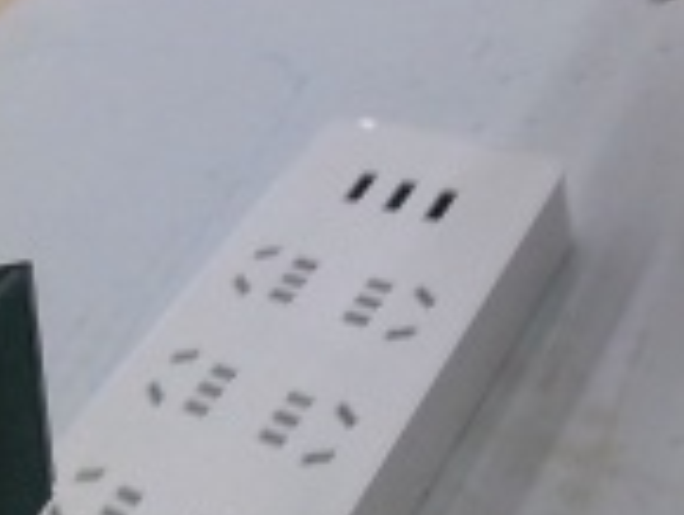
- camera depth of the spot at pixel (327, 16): 452 mm.
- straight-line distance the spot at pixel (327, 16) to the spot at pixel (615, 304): 211 mm.
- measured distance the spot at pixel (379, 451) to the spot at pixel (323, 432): 16 mm.
